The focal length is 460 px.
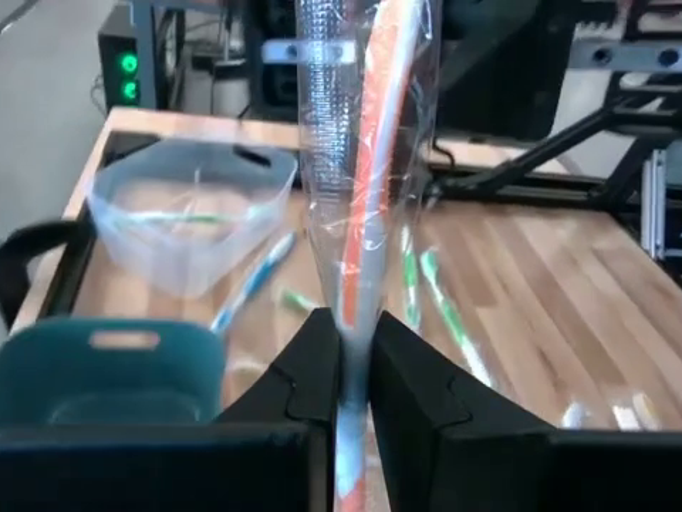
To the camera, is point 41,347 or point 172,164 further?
point 172,164

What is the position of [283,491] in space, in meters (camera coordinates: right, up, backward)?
(-0.005, -0.018, -0.035)

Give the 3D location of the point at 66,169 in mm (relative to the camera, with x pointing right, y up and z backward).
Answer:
(-1179, 369, -1892)

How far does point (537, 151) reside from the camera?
670 mm

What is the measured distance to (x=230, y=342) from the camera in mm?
411

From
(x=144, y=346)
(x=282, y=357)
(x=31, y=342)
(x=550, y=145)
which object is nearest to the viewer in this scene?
(x=282, y=357)

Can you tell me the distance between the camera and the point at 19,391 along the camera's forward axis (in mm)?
286

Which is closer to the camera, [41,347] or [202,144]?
[41,347]

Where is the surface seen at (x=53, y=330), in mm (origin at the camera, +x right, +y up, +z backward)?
(-194, -50, -296)

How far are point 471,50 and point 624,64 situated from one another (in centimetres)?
5.8

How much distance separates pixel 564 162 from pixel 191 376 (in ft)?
2.490

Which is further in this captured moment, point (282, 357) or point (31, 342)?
point (31, 342)

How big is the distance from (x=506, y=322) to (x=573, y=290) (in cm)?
12.9

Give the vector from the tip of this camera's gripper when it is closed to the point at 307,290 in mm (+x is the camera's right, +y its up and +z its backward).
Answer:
(-38, -17, -371)

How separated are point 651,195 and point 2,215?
194.2 centimetres

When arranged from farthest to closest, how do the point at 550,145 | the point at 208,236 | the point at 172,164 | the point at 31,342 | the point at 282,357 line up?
the point at 550,145
the point at 172,164
the point at 208,236
the point at 31,342
the point at 282,357

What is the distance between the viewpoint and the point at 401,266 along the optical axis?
0.542m

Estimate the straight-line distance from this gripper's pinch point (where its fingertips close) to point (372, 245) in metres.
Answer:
0.025

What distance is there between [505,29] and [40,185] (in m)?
2.079

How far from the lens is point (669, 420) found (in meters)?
0.455

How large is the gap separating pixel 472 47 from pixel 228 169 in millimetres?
458

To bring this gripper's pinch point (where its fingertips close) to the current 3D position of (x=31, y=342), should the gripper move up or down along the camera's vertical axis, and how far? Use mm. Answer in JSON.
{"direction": "down", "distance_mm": 37}

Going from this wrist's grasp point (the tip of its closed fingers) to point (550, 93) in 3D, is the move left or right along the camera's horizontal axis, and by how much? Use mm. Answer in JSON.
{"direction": "right", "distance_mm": 73}

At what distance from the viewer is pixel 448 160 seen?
0.728 m

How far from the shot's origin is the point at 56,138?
6.711ft

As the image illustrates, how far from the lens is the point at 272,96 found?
0.702 feet

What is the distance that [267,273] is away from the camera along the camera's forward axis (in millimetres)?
483
